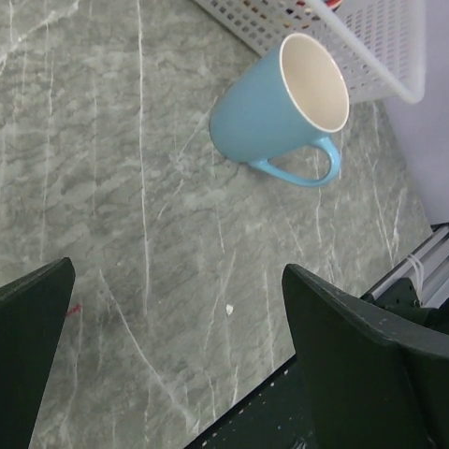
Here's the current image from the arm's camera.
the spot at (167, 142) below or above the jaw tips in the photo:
above
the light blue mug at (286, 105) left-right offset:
74 mm to the right
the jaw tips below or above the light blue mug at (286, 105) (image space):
below
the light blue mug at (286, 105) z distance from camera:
266 mm
